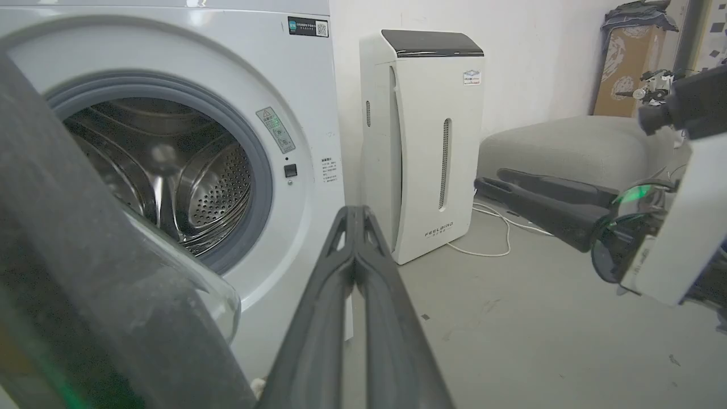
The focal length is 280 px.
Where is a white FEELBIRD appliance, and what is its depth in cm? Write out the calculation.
Location: (423, 153)
Edge pixels: (422, 30), (423, 254)
Span in pixels = sqrt((423 - 422)**2 + (254 - 30)**2) = 224 px
True span ~ 74.7 cm
Distance = focal length * true span / span in pixels = 280 * 74.7 / 224 = 93.4 cm
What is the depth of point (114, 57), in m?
0.332
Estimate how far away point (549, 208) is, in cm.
17.5
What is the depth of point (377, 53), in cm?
78.0
